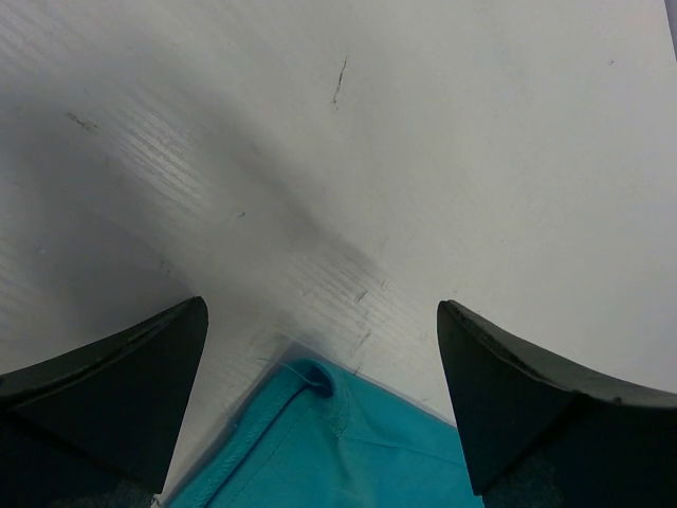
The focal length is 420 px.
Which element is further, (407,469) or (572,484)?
(407,469)

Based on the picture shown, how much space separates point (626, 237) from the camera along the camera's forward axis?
11.77 inches

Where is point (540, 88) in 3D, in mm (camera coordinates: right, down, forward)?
(103, -86, 209)

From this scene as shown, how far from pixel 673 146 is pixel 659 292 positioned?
0.133 m

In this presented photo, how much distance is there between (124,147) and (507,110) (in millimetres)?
170

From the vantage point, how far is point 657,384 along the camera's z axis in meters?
0.424

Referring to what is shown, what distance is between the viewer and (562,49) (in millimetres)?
208

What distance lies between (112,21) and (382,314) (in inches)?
5.95

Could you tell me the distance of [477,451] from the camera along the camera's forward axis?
106mm

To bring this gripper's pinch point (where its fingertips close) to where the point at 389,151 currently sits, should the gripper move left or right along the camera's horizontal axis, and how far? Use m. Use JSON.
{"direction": "right", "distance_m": 0.027}

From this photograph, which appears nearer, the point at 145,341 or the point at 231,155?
the point at 145,341

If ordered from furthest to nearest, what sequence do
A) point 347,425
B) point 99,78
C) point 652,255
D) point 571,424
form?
1. point 652,255
2. point 347,425
3. point 99,78
4. point 571,424

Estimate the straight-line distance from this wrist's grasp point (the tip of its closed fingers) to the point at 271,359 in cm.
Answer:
4.2

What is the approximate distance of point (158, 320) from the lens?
0.385 feet

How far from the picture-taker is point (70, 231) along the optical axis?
0.409 feet

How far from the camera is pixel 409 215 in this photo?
189 millimetres

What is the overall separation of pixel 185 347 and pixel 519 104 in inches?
7.43

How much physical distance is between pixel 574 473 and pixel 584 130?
0.752 ft

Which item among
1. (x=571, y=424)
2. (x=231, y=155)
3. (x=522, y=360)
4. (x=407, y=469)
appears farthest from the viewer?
(x=407, y=469)

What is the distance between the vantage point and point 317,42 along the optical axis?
14.6 cm

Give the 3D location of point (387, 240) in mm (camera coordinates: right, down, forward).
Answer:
(23, -8, 187)

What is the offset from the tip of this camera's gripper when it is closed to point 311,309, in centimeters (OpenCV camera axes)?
(-0.6, 0.4, 2.8)

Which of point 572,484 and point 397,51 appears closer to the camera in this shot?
point 572,484

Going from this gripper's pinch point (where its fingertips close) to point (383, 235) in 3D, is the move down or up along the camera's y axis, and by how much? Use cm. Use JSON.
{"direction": "up", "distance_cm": 2.7}

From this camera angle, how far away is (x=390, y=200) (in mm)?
182

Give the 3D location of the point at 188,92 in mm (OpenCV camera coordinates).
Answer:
(-46, -52, 130)

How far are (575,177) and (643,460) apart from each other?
0.759 feet
